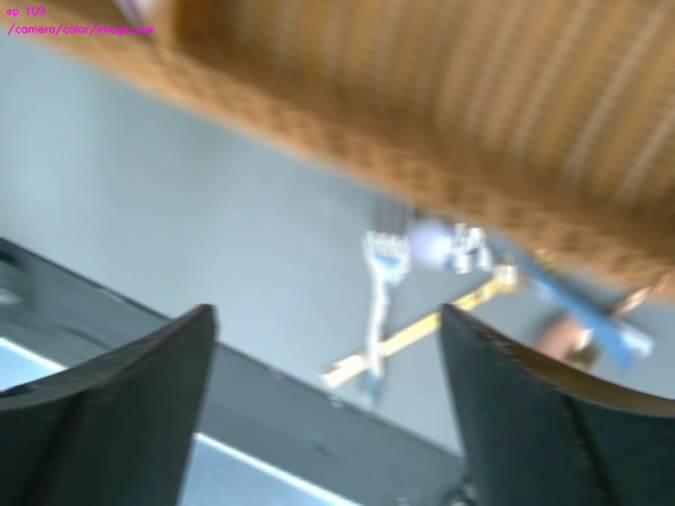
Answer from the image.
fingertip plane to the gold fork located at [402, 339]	6.1 cm
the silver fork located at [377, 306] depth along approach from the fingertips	7.3 cm
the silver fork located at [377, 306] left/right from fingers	right: 3.1 cm
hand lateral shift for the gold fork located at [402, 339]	right: 4.9 cm
